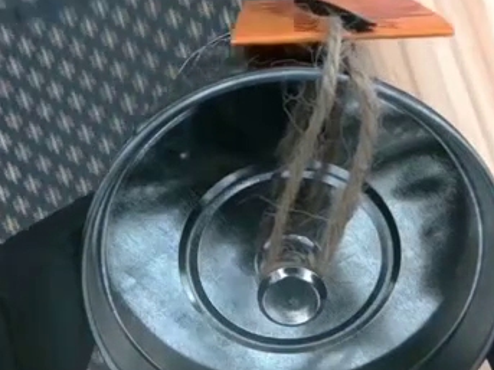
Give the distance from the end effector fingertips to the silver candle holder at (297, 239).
Approximately 0.025 m.
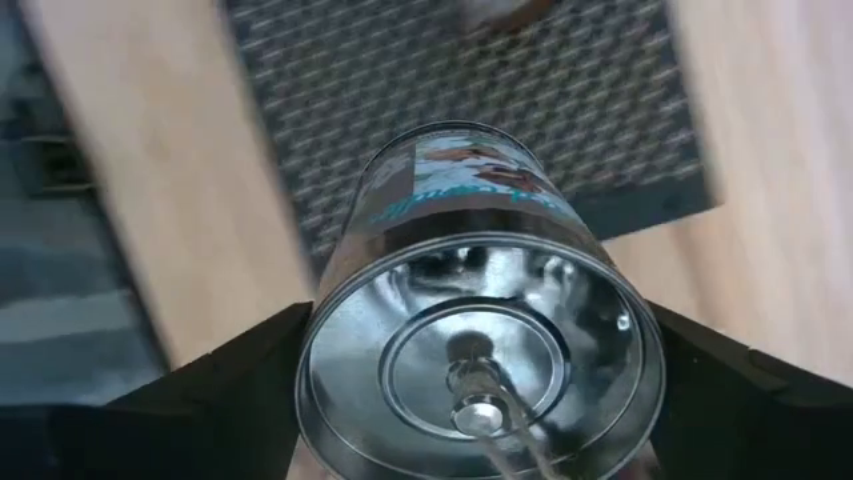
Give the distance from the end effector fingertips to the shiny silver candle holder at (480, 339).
Approximately 0.023 m.
